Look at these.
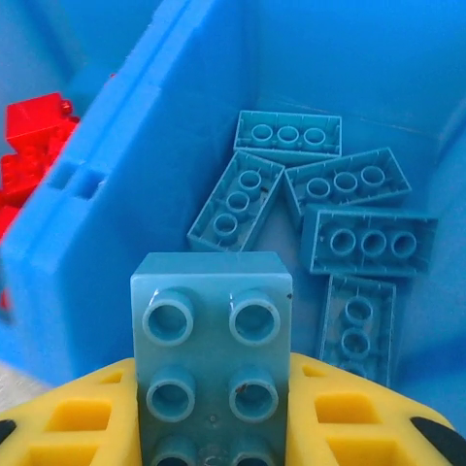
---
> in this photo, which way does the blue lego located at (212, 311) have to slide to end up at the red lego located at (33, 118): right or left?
left
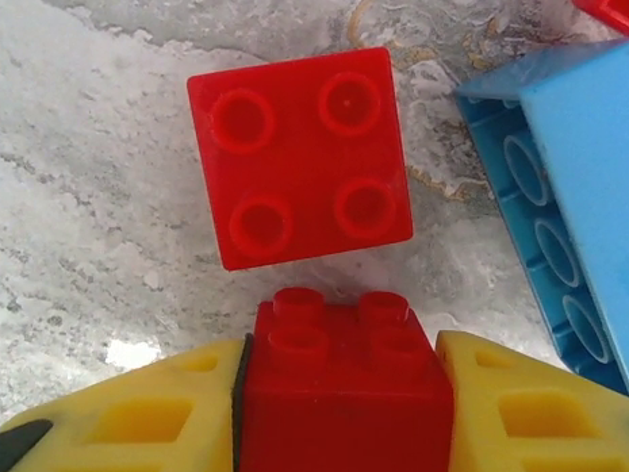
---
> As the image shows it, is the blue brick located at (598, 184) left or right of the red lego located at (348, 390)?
right
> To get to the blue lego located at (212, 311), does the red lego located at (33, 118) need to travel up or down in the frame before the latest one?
down
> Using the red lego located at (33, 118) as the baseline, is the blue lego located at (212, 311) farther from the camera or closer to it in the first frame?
closer
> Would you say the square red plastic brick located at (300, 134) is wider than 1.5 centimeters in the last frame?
yes
